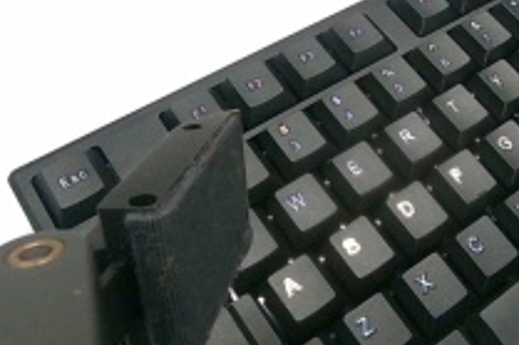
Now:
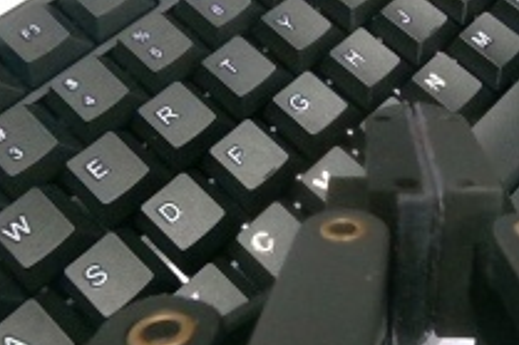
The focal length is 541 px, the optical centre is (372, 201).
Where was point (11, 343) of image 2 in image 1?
[289, 284]
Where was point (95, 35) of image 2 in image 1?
[349, 67]
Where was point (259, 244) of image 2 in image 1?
[472, 245]
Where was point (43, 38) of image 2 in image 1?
[316, 63]
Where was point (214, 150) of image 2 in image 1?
[441, 168]
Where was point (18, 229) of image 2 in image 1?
[297, 202]
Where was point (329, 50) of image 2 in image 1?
out of view
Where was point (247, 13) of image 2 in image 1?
[465, 68]
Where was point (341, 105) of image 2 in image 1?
out of view
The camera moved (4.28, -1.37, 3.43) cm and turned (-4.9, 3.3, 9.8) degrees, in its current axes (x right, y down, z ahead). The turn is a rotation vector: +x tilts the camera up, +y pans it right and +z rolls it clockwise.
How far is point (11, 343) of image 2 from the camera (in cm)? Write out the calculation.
Same point in image 1: (289, 284)
Lens distortion: small
Without the rotation = (289, 284) rotated by (4.9, -3.3, -9.8) degrees = (269, 253)
Parallax in x = 269 - 11 = 258 px
Pixels from centre = 269 - 372 = -103 px
Depth = (focal length × move right - pixels from centre × move ahead) / parallax = (541 × 4.28 - (-103) × 3.43) / 258 = (2315.48 - (-353.29)) / 258 = 2668.77 / 258 = 10.3 cm
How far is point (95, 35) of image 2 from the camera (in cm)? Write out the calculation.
Same point in image 1: (349, 67)
Lens distortion: small
Without the rotation = (349, 67) rotated by (4.9, -3.3, -9.8) degrees = (290, 25)
Parallax in x = 290 - 95 = 195 px
Pixels from centre = 290 - 372 = -82 px
Depth = (focal length × move right - pixels from centre × move ahead) / parallax = (541 × 4.28 - (-82) × 3.43) / 195 = (2315.48 - (-281.26)) / 195 = 2596.74 / 195 = 13.3 cm
